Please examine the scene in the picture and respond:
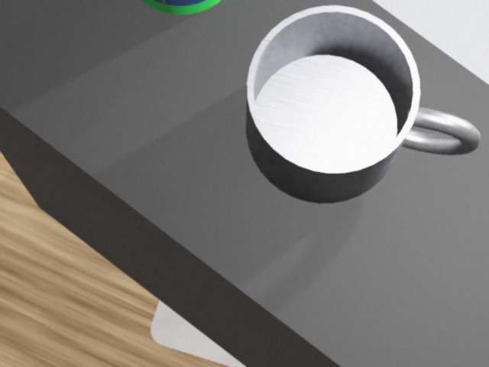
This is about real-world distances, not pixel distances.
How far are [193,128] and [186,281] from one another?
0.17 metres

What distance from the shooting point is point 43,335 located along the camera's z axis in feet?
4.05

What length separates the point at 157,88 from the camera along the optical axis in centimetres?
80.5

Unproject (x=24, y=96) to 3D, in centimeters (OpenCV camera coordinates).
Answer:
(-11.9, -4.7, 80.3)

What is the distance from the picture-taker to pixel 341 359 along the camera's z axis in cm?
77.6

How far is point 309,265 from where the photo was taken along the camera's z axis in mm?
786

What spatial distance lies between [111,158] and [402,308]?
0.571ft

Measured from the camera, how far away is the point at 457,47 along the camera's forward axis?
89.8cm

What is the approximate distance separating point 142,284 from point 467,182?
1.558 ft

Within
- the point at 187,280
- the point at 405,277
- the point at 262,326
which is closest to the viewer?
the point at 405,277

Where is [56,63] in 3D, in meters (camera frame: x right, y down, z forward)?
(-0.102, -0.065, 0.807)

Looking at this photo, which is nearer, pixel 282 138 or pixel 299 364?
pixel 282 138

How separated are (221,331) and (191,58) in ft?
1.09

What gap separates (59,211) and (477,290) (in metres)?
0.44

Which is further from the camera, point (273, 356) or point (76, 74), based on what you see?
point (273, 356)

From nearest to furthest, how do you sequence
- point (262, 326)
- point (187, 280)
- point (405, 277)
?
1. point (405, 277)
2. point (262, 326)
3. point (187, 280)

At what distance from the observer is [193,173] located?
79.5cm

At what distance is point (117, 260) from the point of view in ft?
3.85

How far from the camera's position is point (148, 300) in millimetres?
1240

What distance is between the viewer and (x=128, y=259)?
109.4 centimetres

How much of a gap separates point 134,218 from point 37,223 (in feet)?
1.43

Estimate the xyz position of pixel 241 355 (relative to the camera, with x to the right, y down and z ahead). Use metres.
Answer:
(-0.003, 0.135, 1.163)

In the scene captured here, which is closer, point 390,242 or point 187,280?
point 390,242
